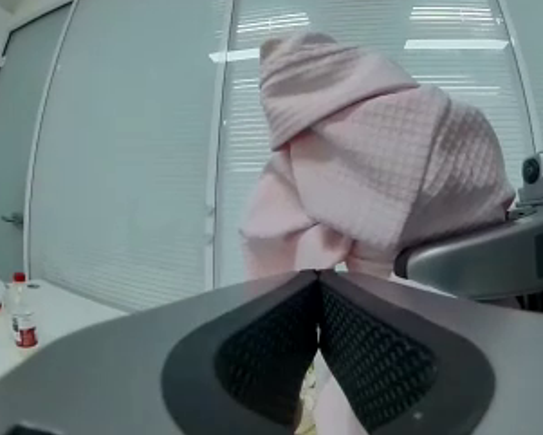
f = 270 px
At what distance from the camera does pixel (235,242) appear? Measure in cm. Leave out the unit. 93.8
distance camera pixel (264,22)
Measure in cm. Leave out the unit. 86.9
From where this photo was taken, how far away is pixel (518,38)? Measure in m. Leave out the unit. 0.601
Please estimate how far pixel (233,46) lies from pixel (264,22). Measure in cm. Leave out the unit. 15.2
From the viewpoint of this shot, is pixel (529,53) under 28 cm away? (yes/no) no
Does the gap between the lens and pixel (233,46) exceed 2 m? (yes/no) no
